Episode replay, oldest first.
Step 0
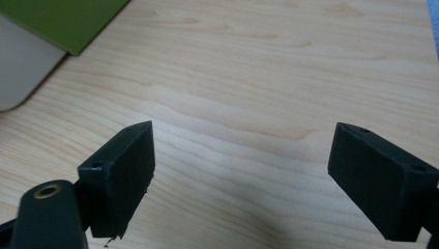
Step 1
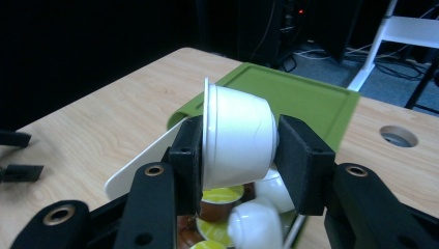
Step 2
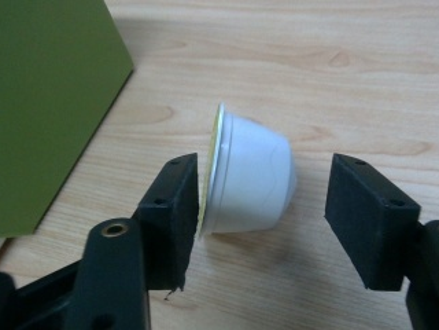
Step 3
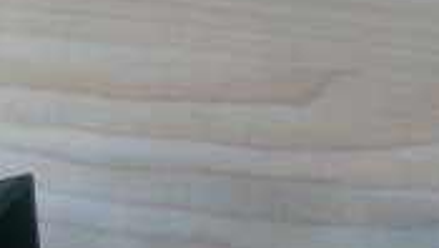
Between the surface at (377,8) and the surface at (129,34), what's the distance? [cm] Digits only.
7.2
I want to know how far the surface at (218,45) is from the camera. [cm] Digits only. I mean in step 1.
180.4
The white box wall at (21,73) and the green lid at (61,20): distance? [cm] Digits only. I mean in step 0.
5.5
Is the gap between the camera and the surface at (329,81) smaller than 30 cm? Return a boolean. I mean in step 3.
true
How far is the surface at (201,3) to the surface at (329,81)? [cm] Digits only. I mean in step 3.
4.6
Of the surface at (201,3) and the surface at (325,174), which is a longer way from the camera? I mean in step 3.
surface at (201,3)
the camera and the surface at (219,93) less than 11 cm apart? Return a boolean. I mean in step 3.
false
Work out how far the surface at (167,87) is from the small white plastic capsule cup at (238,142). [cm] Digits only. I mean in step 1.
43.5
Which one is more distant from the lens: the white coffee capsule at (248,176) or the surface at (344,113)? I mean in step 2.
surface at (344,113)
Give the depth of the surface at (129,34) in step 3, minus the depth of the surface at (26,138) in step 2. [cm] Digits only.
2.6
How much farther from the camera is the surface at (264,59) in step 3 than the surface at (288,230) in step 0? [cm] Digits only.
2.5
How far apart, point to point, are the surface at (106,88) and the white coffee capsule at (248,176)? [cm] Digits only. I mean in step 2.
12.7
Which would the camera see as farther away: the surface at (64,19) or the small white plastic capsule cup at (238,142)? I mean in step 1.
surface at (64,19)
